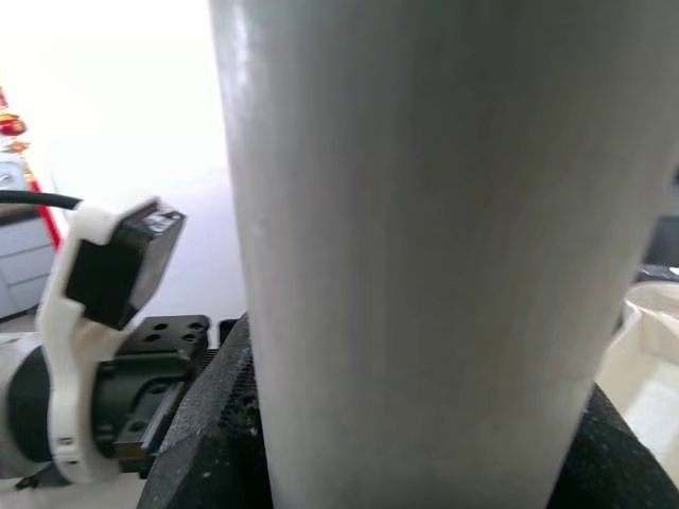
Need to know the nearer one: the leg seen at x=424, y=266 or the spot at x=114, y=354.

the leg seen at x=424, y=266

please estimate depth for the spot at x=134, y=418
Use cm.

13.7 cm

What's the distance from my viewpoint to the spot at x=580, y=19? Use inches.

1.5 in

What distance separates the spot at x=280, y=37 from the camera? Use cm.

4.1 cm

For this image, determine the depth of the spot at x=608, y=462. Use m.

0.061 m

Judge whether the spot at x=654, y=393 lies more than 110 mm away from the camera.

yes

